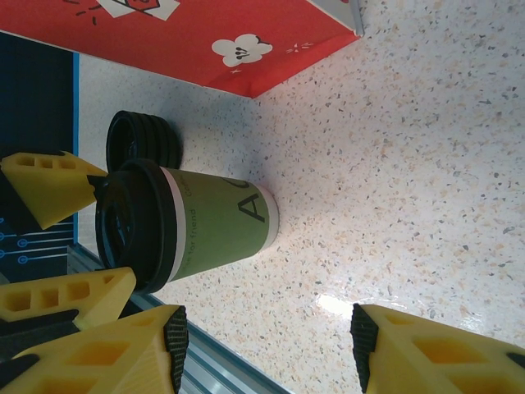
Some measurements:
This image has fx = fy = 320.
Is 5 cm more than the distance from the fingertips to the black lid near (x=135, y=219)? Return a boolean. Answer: False
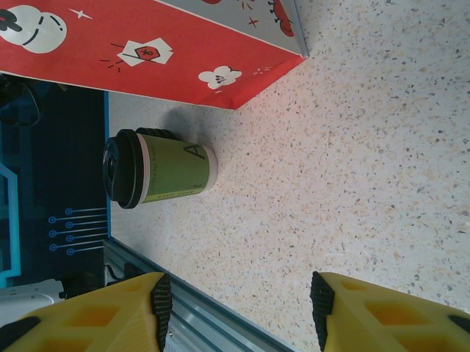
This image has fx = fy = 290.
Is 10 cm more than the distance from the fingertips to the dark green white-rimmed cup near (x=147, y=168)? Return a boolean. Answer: False
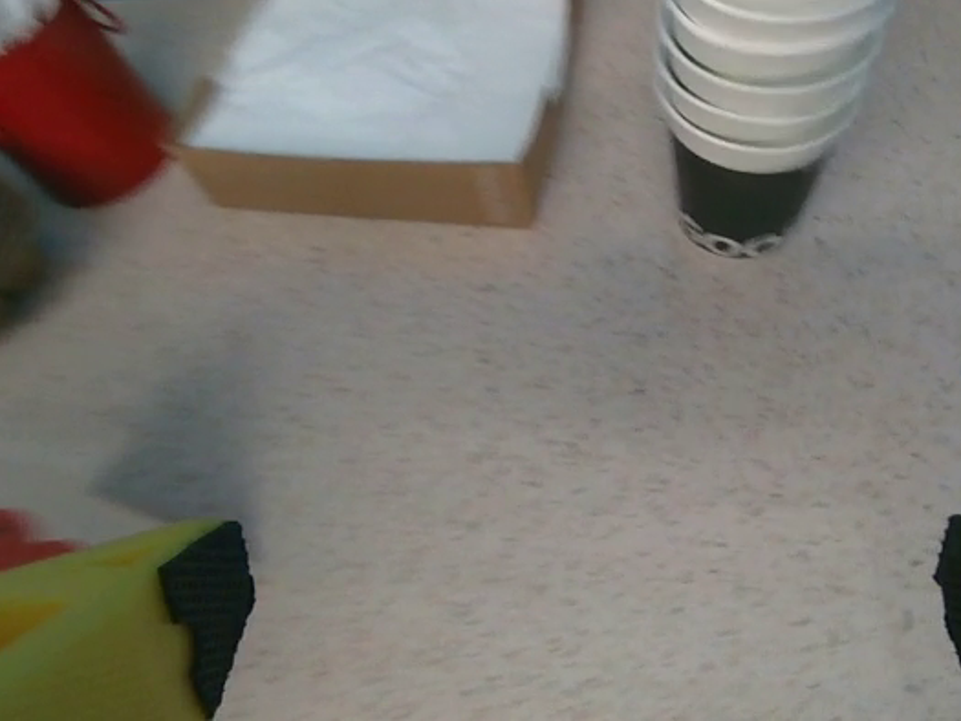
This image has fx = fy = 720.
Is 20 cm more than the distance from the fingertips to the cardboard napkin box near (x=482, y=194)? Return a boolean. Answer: False
